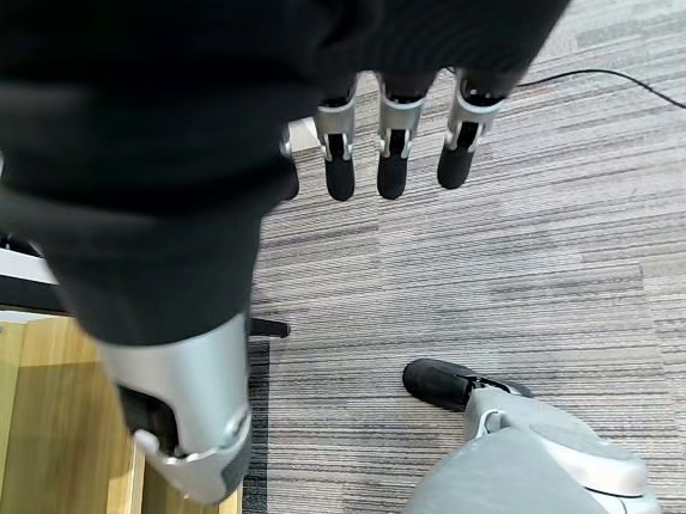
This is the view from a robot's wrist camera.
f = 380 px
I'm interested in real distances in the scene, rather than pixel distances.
Give an estimate of the distance between pixel [267, 267] and pixel [602, 161].
57.2 cm
Give an estimate of the distance between pixel [611, 60] and pixel [603, 44].
3.2 cm
Give an estimate of the distance between pixel [125, 451] and pixel [683, 304].
70.8 cm
